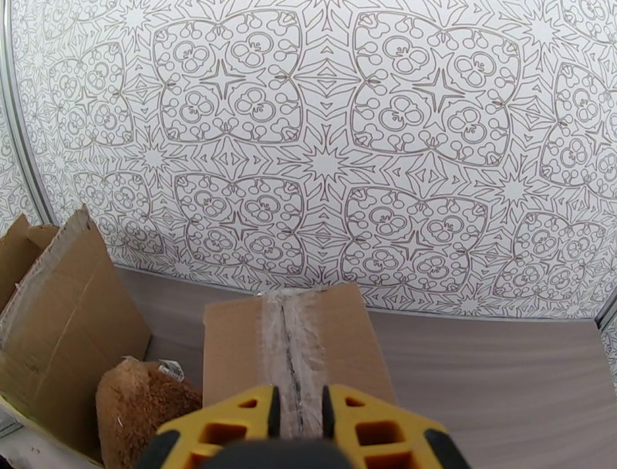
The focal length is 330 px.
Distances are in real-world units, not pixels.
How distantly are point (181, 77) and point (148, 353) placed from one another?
376 millimetres

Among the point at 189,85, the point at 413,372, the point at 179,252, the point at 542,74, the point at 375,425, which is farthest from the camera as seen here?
the point at 179,252

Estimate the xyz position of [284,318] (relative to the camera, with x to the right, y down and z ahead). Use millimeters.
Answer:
(-16, 65, 250)

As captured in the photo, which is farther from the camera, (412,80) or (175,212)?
(175,212)

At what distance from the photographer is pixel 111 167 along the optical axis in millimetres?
437

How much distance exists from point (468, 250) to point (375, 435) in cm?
39.6

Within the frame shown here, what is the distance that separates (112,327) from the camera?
0.321 m

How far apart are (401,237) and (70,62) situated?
568 millimetres

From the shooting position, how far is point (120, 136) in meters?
0.402

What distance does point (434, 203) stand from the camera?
37.8 centimetres

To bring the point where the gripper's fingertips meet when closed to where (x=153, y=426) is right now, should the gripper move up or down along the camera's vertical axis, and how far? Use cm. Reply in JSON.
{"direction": "down", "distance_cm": 10.6}

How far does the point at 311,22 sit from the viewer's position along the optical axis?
0.929ft

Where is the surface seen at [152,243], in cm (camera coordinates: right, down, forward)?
(-26.4, 1.3, 51.7)

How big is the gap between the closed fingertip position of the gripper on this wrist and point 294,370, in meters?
0.133

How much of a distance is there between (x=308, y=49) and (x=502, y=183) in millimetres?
279

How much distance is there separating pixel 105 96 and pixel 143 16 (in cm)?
13.6

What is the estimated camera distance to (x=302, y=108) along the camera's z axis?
1.128 ft

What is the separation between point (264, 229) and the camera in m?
0.453

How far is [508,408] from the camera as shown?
0.312m

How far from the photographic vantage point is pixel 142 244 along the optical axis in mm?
526

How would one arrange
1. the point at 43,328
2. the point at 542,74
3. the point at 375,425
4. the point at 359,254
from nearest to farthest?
the point at 375,425
the point at 43,328
the point at 542,74
the point at 359,254

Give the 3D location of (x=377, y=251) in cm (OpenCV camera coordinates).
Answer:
(10.0, 2.1, 43.7)

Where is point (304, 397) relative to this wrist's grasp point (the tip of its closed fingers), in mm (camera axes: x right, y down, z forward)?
(-2, 60, 108)

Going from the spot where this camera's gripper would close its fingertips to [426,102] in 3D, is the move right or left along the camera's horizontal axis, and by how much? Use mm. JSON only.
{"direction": "right", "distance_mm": 131}

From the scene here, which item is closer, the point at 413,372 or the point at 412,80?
the point at 412,80

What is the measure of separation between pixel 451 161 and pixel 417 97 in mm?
86

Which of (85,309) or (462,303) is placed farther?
(462,303)
